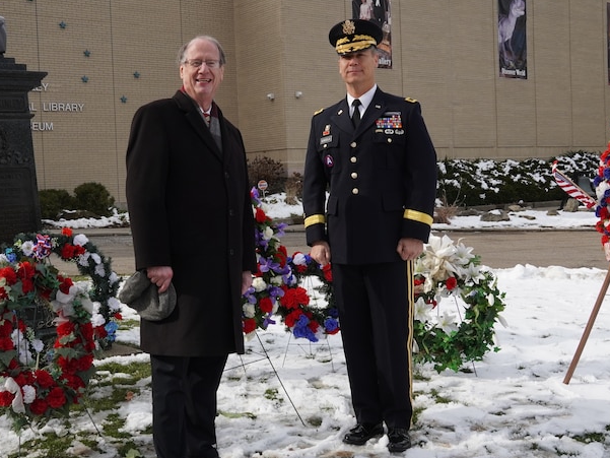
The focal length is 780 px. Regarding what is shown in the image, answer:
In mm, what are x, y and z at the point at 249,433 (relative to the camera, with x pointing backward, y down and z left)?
(-4103, 1081, 297)

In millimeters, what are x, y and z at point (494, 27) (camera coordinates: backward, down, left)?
(-29855, -7504, -7053)

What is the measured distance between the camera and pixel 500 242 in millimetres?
16027

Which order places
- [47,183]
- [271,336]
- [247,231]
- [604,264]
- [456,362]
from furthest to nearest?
1. [47,183]
2. [604,264]
3. [271,336]
4. [456,362]
5. [247,231]

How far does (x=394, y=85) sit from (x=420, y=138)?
23.2 metres

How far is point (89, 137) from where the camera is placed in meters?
21.5

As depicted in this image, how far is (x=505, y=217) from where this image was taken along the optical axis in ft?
69.9

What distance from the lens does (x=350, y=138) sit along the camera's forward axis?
13.1 feet

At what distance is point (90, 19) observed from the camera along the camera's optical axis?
21515 millimetres

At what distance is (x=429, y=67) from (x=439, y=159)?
3.35 metres

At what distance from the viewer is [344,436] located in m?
4.01

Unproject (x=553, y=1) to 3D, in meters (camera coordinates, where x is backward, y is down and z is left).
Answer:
(-32.19, -9.10, -9.91)

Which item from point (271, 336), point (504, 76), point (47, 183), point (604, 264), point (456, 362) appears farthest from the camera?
point (504, 76)

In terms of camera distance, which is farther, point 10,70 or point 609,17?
point 609,17

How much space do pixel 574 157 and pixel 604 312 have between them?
26201 millimetres

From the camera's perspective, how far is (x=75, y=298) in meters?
4.20

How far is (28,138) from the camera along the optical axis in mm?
5476

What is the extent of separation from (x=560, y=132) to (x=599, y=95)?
3.17 metres

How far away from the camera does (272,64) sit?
77.7 ft

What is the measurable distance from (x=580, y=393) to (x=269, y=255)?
6.88 ft

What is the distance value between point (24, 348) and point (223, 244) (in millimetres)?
1421

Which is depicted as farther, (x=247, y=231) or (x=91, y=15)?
(x=91, y=15)

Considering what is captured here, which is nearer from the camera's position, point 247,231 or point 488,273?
point 247,231
